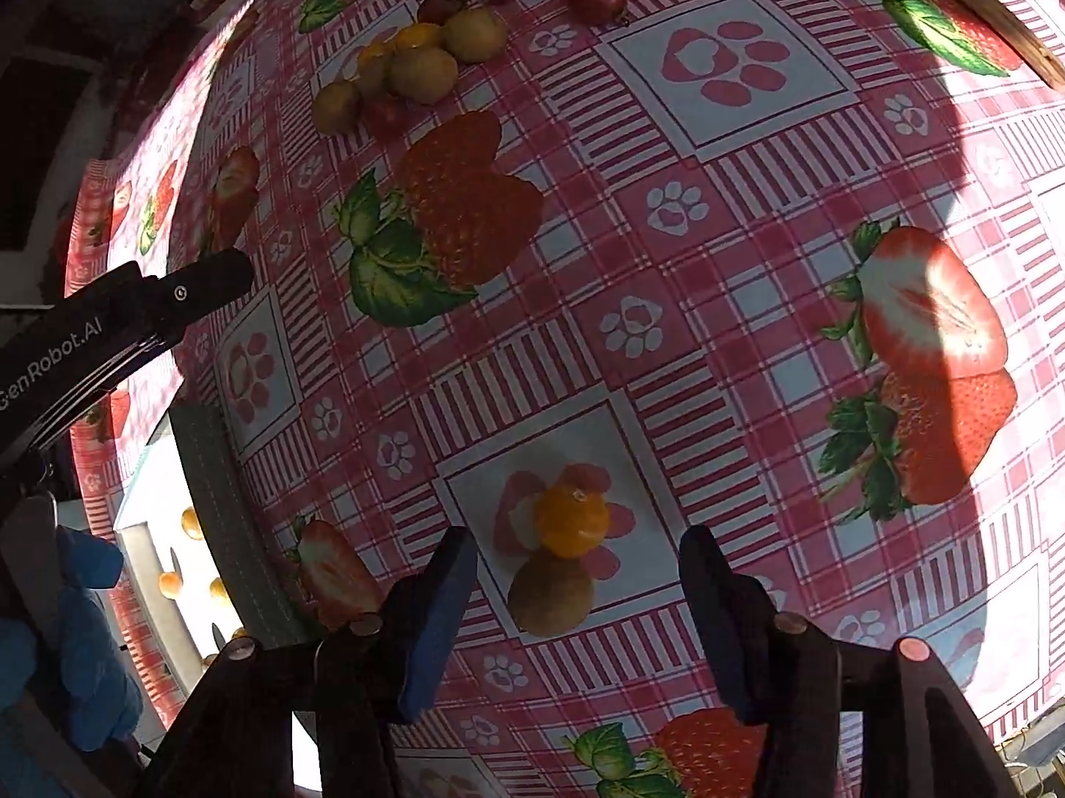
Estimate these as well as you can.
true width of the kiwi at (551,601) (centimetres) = 2.5
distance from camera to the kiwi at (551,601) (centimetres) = 12.3
